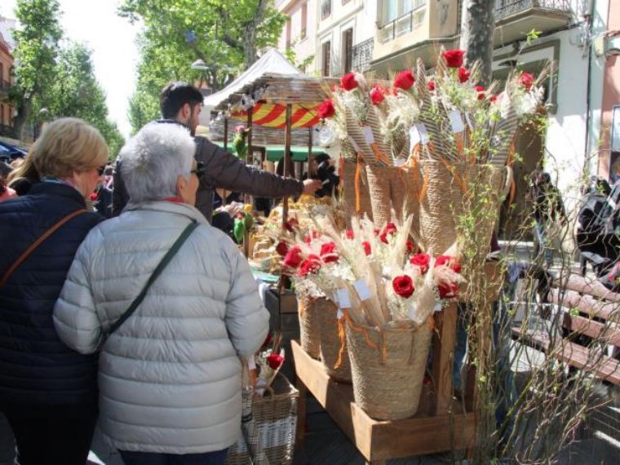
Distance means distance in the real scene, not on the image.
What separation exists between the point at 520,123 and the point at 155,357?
1582mm

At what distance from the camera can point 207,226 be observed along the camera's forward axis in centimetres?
177

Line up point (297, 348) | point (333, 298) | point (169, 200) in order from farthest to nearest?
point (297, 348) > point (333, 298) > point (169, 200)

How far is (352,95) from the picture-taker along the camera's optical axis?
2584 mm

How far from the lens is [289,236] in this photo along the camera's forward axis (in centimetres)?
291

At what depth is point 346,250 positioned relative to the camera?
2.14m

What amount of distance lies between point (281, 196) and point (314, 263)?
1.09 meters

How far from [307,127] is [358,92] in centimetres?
468

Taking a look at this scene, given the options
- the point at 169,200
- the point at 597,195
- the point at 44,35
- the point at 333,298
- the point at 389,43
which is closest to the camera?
the point at 169,200

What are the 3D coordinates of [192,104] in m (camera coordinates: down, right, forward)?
(-0.67, -0.61, 3.04)

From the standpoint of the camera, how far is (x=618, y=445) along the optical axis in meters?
3.12

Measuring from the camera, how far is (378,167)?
2543mm

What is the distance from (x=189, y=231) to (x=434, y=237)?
101 cm

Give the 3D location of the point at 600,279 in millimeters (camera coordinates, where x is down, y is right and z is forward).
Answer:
(261, 1620, 3234)

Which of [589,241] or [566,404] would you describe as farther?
[589,241]

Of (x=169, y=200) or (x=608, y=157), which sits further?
(x=608, y=157)

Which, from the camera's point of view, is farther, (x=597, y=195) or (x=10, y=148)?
(x=10, y=148)

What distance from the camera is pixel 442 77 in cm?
232

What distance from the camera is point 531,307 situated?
6.62 ft

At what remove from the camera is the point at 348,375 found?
253 centimetres

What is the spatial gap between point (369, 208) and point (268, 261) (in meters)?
1.76

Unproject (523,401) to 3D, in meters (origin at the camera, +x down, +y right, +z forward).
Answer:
(0.59, 0.75, 2.04)

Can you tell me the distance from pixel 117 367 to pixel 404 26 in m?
14.8
